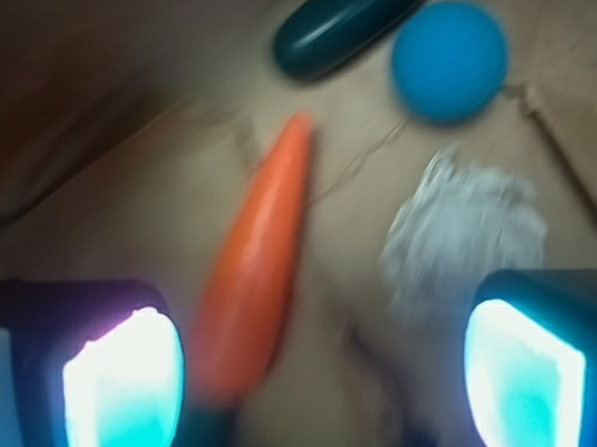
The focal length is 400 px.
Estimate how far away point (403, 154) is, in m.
0.152
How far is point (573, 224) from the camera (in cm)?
14.5
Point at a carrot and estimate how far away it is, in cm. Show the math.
Location: (236, 330)
Opposite edges: (211, 406), (308, 116)
Size in the image = √((308 - 211)² + (406 - 116)²) = 306 px
True size ≈ 10.1 cm
Distance = focal length × true size / size in the image = 400 × 10.1 / 306 = 13.2 cm
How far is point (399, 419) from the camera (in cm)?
13.8
